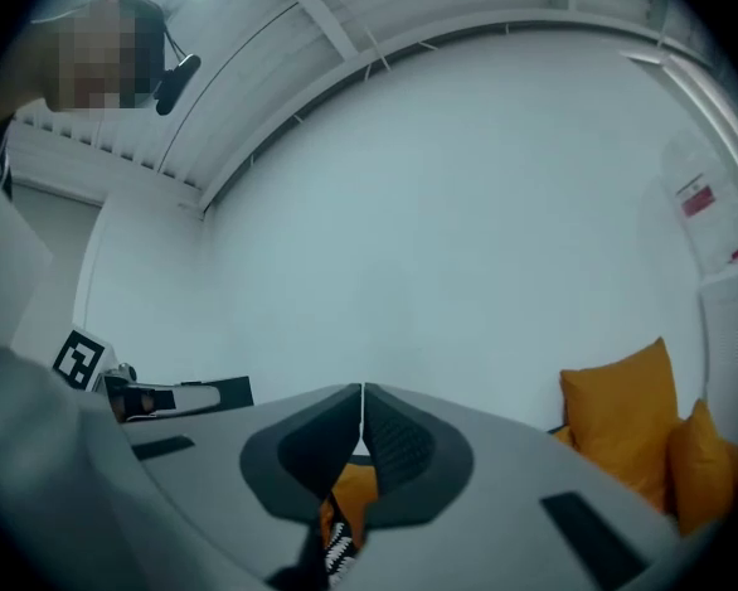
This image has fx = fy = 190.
Question: Estimate the distance from the camera to the point at (391, 139). In mm, please. Roughly is fine.
Answer: 723

Question: The point at (373, 368) and the point at (241, 315): how much farther off is the second one, in mm? Roughly is fine.
Answer: 387

Question: What is the distance between the camera and the point at (480, 211), in mm? Roughly is fine.
Answer: 540

Question: From where this photo was taken, how far away is the point at (256, 275), in mm? Roughly is fine.
Answer: 993

Question: How far off is the point at (241, 315) from the point at (272, 127), in mm? Roughly is fine.
Answer: 1408

Question: camera to the point at (272, 127) distance pls
In mm, please. Roughly is fine.
Answer: 1059

